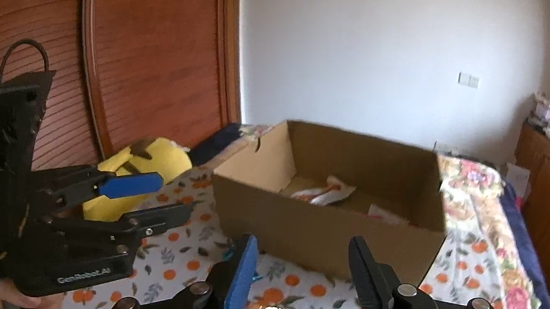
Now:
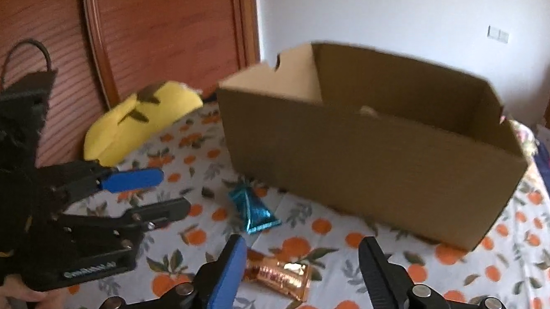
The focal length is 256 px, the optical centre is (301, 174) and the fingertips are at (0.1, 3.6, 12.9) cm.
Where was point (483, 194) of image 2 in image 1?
[412, 258]
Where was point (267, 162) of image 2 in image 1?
[250, 231]
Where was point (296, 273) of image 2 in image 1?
out of view
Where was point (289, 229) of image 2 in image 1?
[268, 281]
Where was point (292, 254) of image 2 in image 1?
[271, 300]
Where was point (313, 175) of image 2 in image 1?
[285, 243]
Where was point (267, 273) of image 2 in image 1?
out of view
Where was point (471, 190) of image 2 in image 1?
[402, 255]
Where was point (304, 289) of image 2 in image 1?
out of view
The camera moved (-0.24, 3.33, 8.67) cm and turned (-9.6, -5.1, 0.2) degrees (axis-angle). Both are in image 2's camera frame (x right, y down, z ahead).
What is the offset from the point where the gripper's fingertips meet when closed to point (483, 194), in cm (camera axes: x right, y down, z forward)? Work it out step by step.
Match in image 1: (412, 258)
Lens distortion: too large to triangulate
Depth by eye: about 17.3 cm
Right of the camera: about 15.2 cm
Down from the camera: about 1.7 cm
Offset = (right, down, depth) - fingertips = (15.2, 1.7, 17.3) - (0.1, 3.6, 12.9) = (15.1, -1.9, 4.4) cm
Between the fingers? no
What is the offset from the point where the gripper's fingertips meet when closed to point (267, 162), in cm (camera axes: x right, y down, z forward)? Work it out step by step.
Match in image 1: (250, 231)
Lens distortion: too large to triangulate
Depth by eye: about 27.7 cm
Right of the camera = (x - centre x) * depth / focal length = (267 - 301) * 27.7 / 256 = -3.7 cm
Down from the camera = (y - centre y) * depth / focal length = (162 - 174) * 27.7 / 256 = -1.3 cm
Offset = (right, down, depth) - fingertips = (-3.7, -1.3, 27.7) - (0.1, 3.6, 12.9) = (-3.8, -4.9, 14.8) cm
Between the fingers? no
